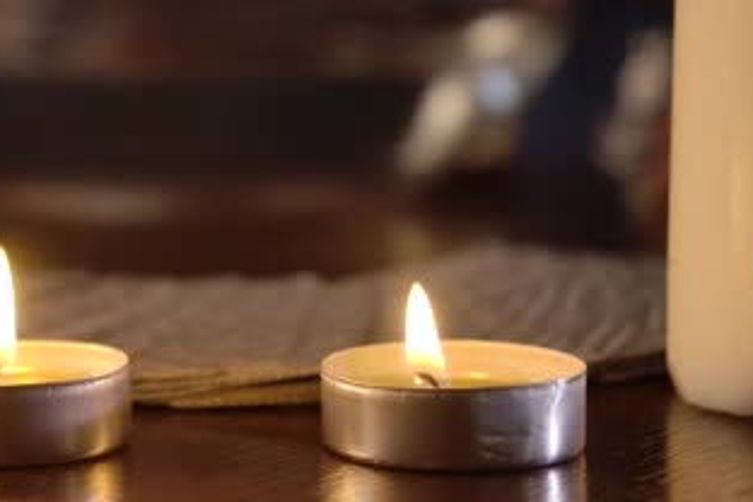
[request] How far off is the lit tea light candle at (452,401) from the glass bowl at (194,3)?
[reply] ~39.5 cm
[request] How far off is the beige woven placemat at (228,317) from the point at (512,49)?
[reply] ~29.3 cm
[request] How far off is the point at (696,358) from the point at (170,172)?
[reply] ~37.9 cm
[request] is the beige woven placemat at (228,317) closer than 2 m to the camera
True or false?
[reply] true
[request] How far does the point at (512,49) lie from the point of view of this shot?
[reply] It's 90.4 cm away.
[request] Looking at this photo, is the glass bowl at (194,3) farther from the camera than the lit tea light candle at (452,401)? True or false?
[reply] true
